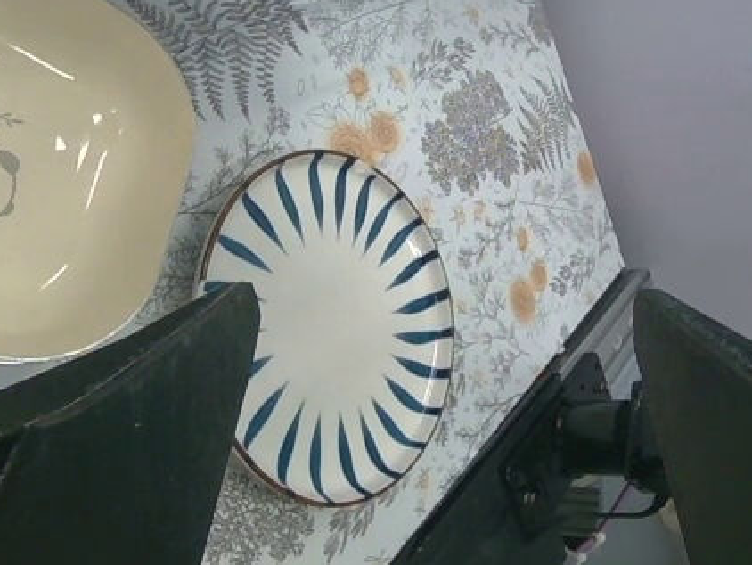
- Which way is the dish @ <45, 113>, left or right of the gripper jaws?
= left
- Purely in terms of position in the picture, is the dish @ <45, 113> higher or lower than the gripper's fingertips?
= higher
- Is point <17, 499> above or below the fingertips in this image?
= below
